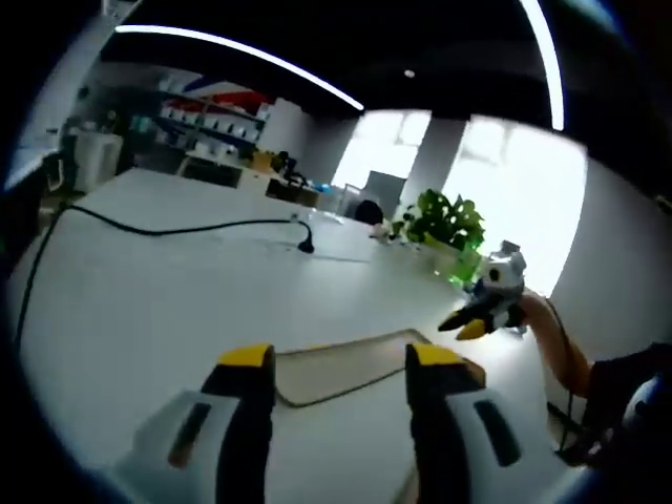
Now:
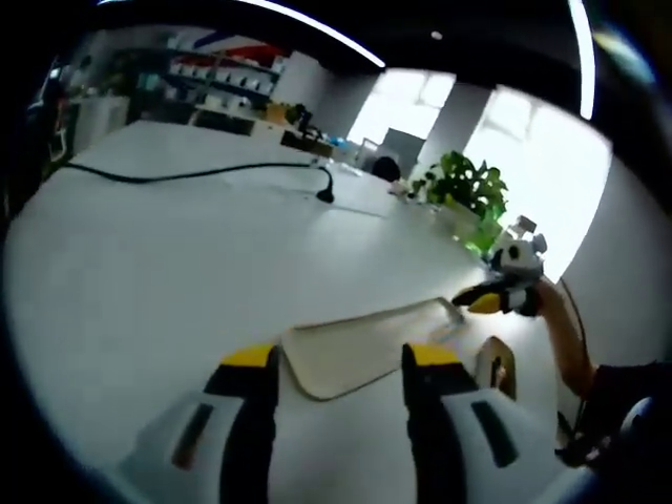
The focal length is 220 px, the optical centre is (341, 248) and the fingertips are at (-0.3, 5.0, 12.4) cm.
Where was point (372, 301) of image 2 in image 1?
[350, 334]
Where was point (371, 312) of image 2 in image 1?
[352, 340]
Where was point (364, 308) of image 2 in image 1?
[345, 337]
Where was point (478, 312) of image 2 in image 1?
[464, 339]
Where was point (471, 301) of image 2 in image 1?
[457, 327]
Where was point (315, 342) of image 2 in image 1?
[299, 366]
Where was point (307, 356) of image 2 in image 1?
[293, 379]
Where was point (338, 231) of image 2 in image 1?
[320, 277]
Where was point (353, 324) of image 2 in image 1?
[332, 352]
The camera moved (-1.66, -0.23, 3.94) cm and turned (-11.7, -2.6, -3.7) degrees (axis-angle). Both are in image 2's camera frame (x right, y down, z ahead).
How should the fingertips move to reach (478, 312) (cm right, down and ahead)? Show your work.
Same point in image 1: (464, 339)
Lens distortion: too large to triangulate
Estimated depth ≈ 23.7 cm
Right of the camera ≈ 17.7 cm
Down from the camera ≈ 8.3 cm
Offset = (right, down, depth) - fingertips = (17.7, 8.3, 23.7) - (-0.3, 5.0, 12.4) = (18.0, 3.3, 11.3) cm
Would closing now pinch that exact spot? no
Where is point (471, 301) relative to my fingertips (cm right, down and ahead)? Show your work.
Same point in image 1: (457, 327)
Lens distortion: too large to triangulate
Estimated depth ≈ 27.8 cm
Right of the camera ≈ 19.2 cm
Down from the camera ≈ 7.9 cm
Offset = (right, down, depth) - fingertips = (19.2, 7.9, 27.8) - (-0.3, 5.0, 12.4) = (19.5, 2.9, 15.4) cm
Would closing now pinch that exact spot? no
